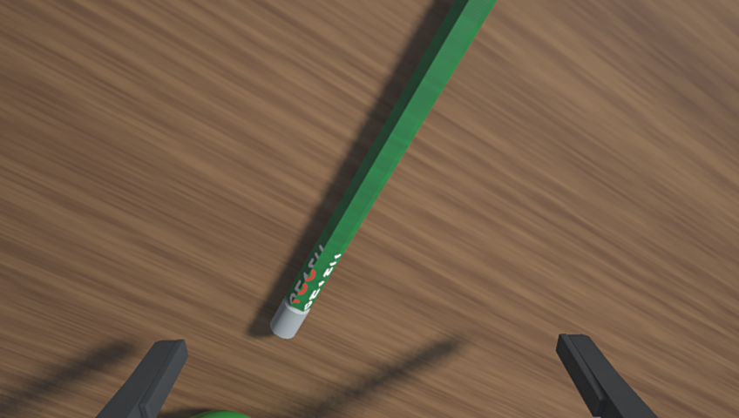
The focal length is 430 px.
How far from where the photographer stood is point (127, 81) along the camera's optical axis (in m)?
0.108

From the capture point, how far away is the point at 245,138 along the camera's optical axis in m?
0.115

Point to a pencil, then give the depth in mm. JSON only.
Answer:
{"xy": [382, 158], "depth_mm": 110}

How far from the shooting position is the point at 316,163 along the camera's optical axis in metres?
0.118

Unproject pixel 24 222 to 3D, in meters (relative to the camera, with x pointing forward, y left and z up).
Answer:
(0.122, 0.098, -0.004)

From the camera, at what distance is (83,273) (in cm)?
12.9

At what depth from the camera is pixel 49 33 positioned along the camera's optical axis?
10.3 cm

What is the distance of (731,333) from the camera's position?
0.146 metres

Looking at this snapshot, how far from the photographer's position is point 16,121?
11.1 cm

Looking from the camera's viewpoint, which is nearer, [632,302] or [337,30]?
[337,30]

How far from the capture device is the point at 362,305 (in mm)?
137

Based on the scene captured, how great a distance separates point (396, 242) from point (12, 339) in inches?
5.01

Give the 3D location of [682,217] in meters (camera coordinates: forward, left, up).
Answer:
(0.128, -0.094, -0.002)

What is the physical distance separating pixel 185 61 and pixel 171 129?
0.060 ft

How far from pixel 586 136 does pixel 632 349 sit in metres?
0.081

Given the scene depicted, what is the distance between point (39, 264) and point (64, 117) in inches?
1.87
